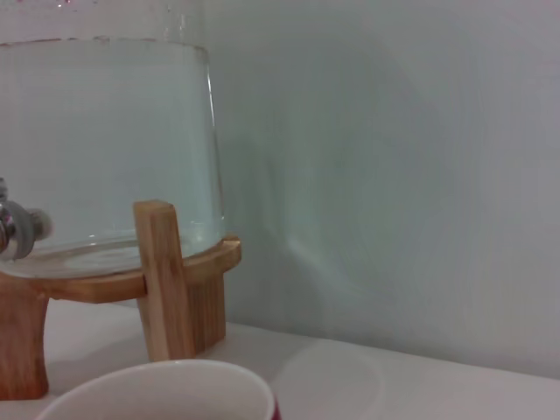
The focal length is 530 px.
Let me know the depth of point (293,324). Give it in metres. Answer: 0.485 m
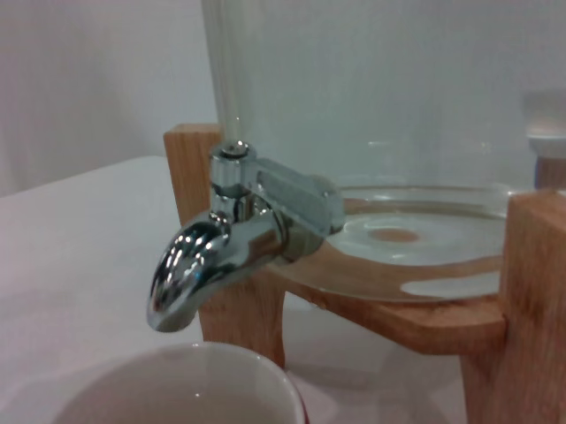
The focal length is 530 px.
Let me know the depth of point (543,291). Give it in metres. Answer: 0.155 m
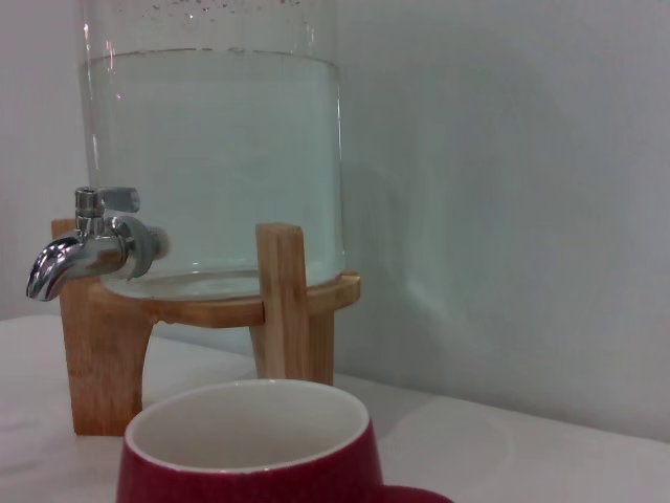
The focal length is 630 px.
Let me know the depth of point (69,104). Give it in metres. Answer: 0.718 m
